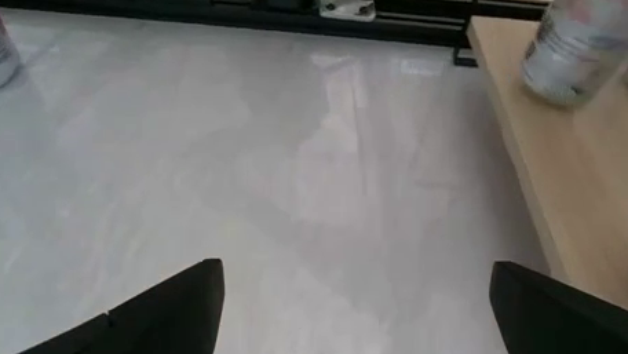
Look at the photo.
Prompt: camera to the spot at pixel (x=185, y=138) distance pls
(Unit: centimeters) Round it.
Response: 32 centimeters

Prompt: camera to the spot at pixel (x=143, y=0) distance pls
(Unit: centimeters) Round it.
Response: 40 centimeters

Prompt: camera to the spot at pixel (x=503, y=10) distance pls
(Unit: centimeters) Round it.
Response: 45 centimeters

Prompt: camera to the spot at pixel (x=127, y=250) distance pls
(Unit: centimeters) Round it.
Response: 26 centimeters

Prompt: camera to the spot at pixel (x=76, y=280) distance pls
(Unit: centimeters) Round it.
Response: 25 centimeters

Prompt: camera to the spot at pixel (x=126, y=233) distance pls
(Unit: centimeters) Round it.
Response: 27 centimeters

